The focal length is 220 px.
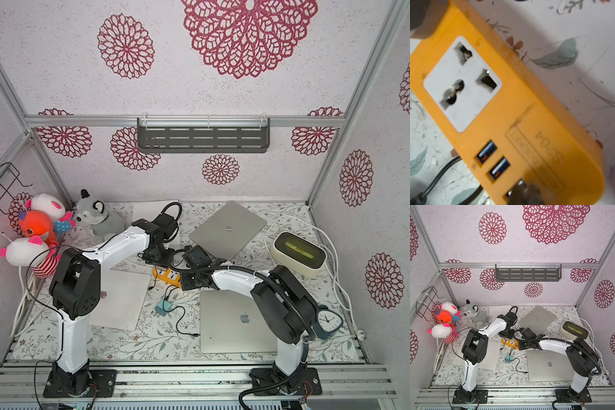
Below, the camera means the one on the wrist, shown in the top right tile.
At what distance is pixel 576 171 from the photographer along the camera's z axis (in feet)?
0.309

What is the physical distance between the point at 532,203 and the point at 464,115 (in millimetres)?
50

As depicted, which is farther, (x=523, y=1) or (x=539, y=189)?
(x=523, y=1)

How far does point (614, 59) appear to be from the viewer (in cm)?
11.1

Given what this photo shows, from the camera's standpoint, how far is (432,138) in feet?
0.517

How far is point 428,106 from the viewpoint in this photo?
0.119 meters

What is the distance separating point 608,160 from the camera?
0.117 metres

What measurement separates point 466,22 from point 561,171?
0.258 ft

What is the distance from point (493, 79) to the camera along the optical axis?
0.103 meters

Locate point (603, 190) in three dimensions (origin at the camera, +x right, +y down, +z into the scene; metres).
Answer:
(0.038, 0.034, 0.093)

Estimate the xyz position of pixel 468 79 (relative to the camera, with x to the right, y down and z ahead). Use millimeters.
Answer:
(-21, -11, 108)

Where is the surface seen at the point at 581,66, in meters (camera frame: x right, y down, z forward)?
(0.039, -0.019, 0.117)

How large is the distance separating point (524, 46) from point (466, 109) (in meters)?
0.049

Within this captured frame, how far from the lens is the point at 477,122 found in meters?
0.109

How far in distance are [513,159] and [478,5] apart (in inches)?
3.64

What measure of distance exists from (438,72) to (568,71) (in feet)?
0.232

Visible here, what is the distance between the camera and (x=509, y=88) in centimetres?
10.1

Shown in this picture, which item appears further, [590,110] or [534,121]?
[590,110]

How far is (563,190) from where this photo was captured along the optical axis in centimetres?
9.7
